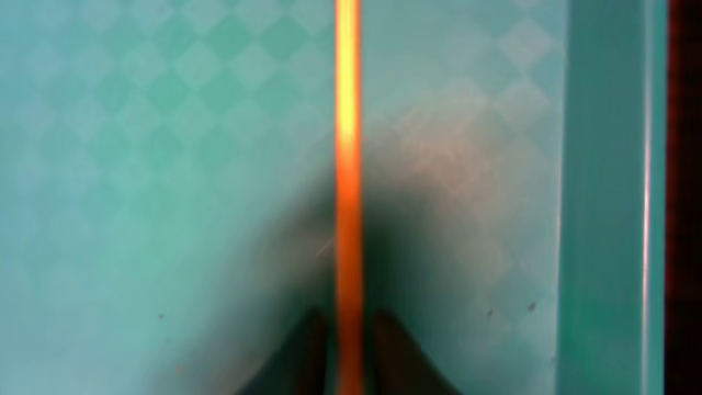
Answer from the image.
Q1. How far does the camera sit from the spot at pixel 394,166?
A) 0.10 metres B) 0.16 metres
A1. A

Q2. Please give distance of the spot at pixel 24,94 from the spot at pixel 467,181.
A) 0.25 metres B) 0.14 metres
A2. B

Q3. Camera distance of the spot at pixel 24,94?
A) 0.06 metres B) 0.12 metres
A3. B

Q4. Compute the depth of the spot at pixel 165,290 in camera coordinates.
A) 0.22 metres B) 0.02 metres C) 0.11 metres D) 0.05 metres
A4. C

